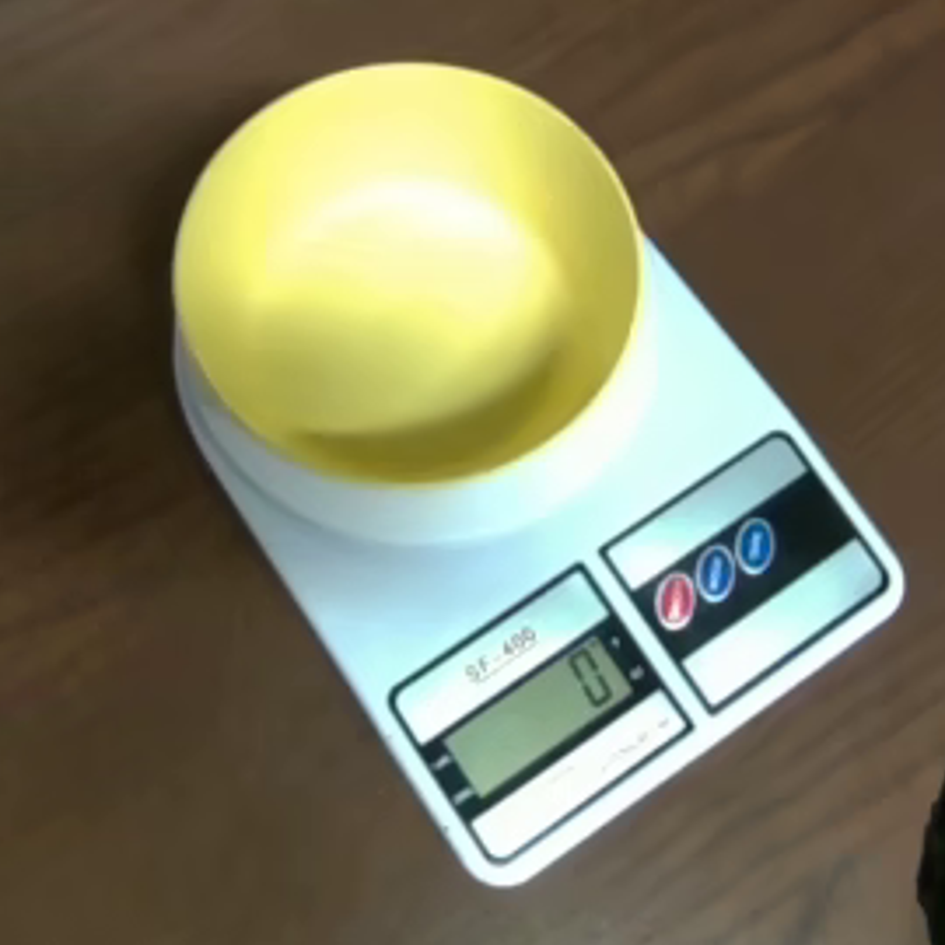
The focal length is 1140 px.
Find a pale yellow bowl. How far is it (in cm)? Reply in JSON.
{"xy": [404, 239], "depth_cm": 33.7}
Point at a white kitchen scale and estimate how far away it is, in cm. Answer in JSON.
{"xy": [561, 649], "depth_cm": 32.0}
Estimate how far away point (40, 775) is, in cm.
33.0
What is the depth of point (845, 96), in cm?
40.1
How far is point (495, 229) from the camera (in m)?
0.34
